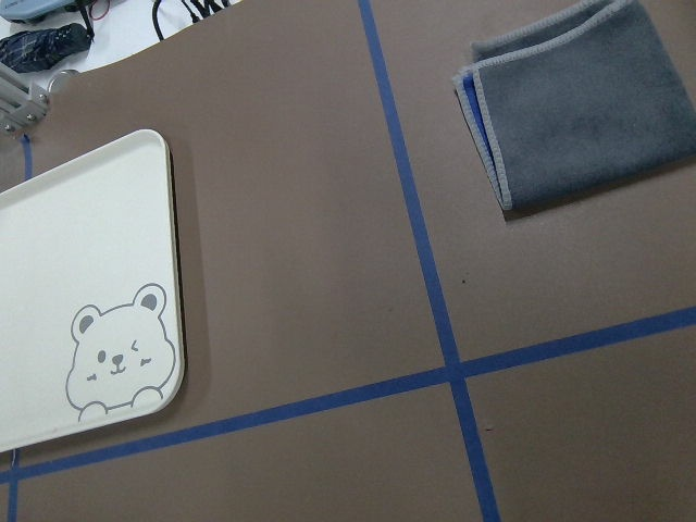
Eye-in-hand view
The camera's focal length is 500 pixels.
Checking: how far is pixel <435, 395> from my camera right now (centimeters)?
About 32.7 cm
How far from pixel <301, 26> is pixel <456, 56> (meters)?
About 0.154 m
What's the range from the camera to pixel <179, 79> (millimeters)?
About 499 mm
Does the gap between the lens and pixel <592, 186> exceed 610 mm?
No
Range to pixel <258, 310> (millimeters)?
About 393 mm
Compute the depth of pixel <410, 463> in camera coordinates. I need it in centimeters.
About 32.1 cm
